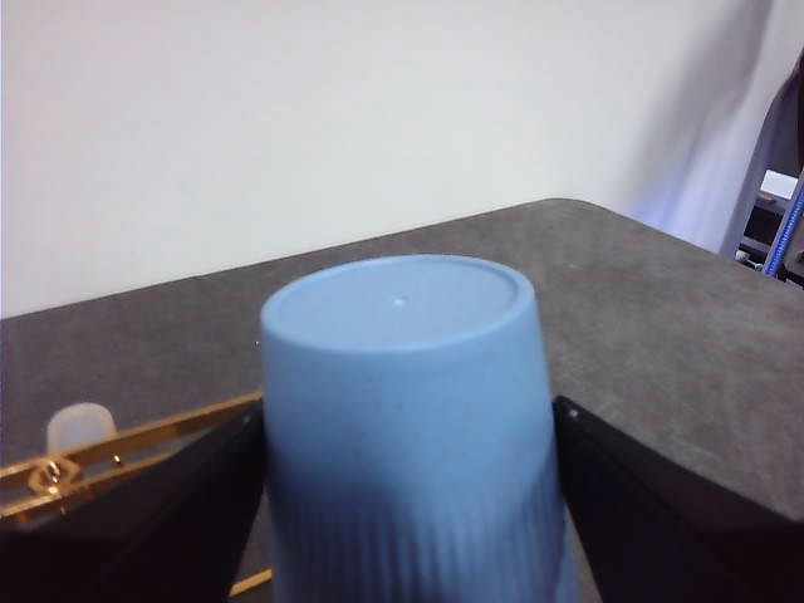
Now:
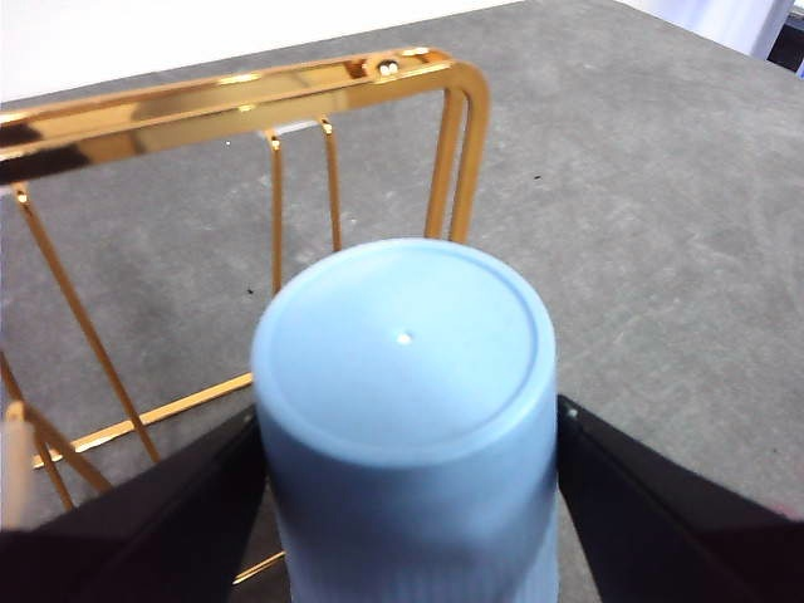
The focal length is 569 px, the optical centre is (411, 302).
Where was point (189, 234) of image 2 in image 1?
hidden
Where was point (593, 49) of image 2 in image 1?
[576, 250]
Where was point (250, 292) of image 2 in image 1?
hidden
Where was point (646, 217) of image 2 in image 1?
[629, 413]
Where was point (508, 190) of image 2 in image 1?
hidden
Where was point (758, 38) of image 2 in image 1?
[731, 222]
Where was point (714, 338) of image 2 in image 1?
hidden
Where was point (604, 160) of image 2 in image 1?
[589, 355]
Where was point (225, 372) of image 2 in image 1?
[244, 574]
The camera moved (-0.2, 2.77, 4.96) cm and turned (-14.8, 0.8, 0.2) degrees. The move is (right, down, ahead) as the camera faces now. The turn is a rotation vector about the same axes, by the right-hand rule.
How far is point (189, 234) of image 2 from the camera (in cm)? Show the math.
Match in image 1: hidden, so can't triangulate
Estimated depth ≈ 34.4 cm
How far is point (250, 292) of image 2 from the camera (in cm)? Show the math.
Match in image 1: hidden, so can't triangulate
Estimated depth ≈ 31.5 cm
